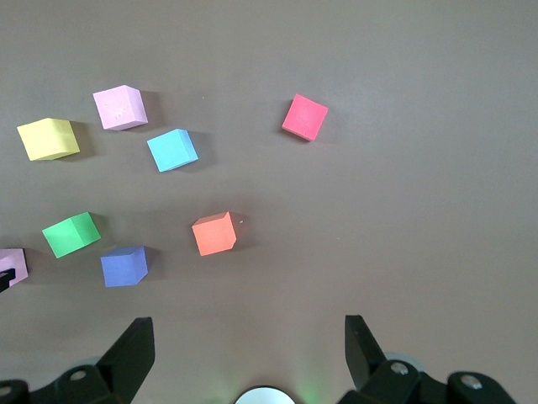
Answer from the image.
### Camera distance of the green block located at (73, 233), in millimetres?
Roughly 592mm from the viewpoint.

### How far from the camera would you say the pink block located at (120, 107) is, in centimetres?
It's 56.1cm away.

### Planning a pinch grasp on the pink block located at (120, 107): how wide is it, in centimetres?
Around 7.7cm, I'd say.

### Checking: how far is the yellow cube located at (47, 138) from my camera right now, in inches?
About 22.5in.

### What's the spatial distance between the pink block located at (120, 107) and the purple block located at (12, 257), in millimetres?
I'd say 377mm.

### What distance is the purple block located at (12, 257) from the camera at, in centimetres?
63.6cm or so.

